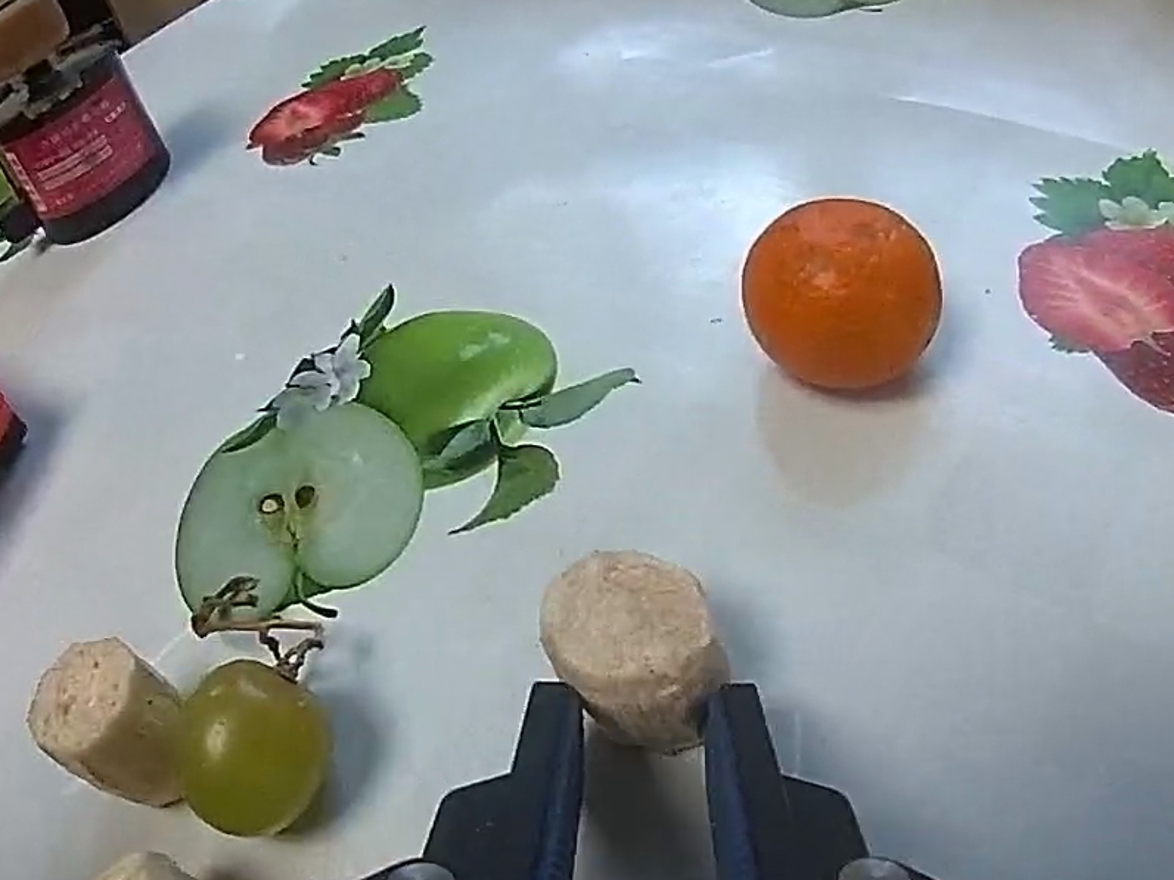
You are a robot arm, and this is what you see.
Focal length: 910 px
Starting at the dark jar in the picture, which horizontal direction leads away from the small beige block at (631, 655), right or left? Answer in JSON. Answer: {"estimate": "left"}
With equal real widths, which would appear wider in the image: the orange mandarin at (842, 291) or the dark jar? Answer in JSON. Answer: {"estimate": "the orange mandarin"}
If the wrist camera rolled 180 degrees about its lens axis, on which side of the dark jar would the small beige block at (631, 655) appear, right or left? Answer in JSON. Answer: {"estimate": "left"}
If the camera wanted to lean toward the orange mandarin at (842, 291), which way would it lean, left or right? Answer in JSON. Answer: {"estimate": "right"}
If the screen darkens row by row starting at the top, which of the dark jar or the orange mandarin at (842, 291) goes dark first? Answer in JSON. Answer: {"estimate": "the dark jar"}
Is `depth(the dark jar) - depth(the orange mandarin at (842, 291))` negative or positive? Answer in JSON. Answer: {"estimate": "positive"}
